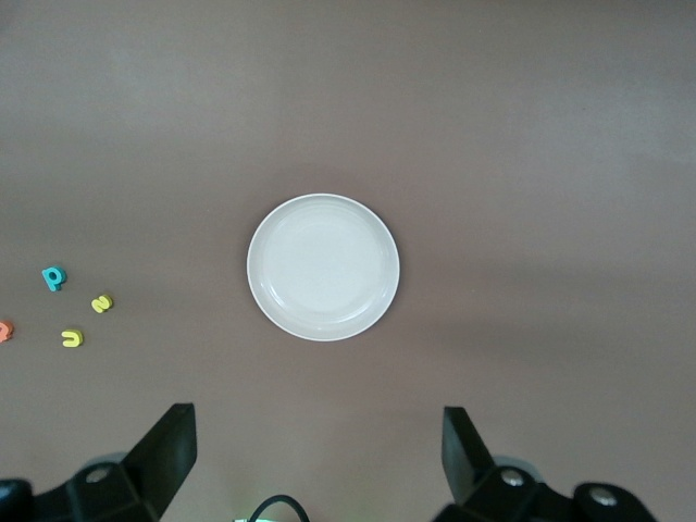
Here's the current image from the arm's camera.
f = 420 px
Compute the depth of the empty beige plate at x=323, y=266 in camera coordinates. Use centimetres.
56.7 cm.
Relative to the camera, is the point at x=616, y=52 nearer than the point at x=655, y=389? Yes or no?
Yes.
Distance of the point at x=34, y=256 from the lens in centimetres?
57.6 cm.
